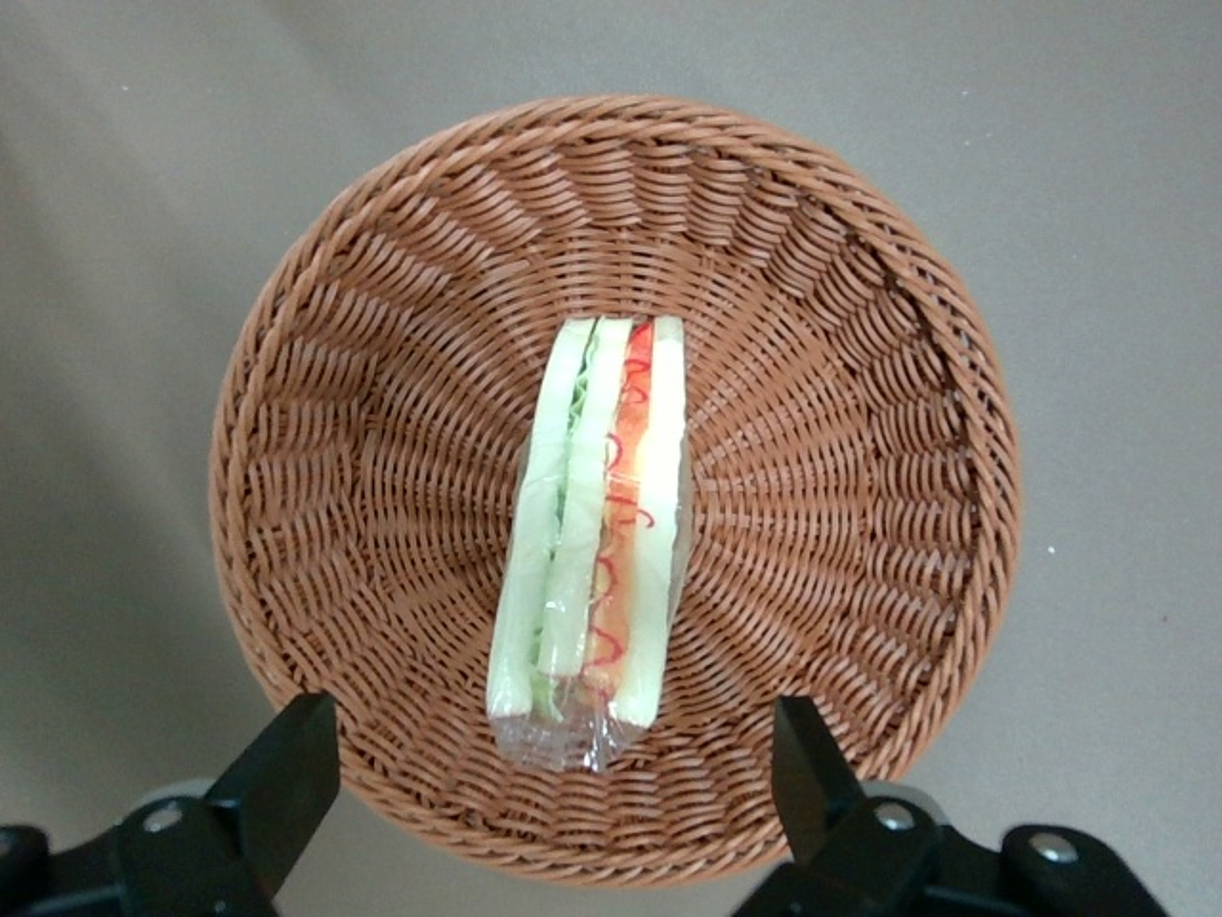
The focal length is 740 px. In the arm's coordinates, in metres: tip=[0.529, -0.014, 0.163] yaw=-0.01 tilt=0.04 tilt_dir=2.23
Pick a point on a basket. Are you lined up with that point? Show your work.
Basket: at (382, 344)
Where the gripper would land: (574, 640)
Error right in the image ≈ -0.084 m
Error up in the image ≈ 0.084 m
Image right, in the arm's axes = (cos(yaw), sin(yaw)) = (cos(-0.01), sin(-0.01)) = (1.000, -0.010)
Image up, in the arm's axes = (-sin(yaw), cos(yaw)) = (0.010, 1.000)
Move = error right × image right + error up × image up = -0.084 × (1.000, -0.010) + 0.084 × (0.010, 1.000) = (-0.083, 0.085) m
New position = tip + move = (0.529, -0.014) + (-0.083, 0.085) = (0.446, 0.071) m
Length of the move = √((-0.083)² + 0.085²) = 0.119 m
Lined up (within 0.02 m)? 0.119 ≥ 0.02, so no
